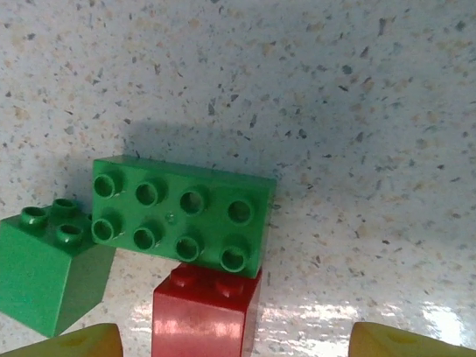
### Which word wrongly describes where the red lego at pixel (204, 306) is relative to the green lego at pixel (50, 273), left or right?
A. right B. left
B

### If the photo is rotated 180 degrees, on which side of the red lego at pixel (204, 306) does the green lego at pixel (50, 273) appear, right or left?
A. right B. left
A

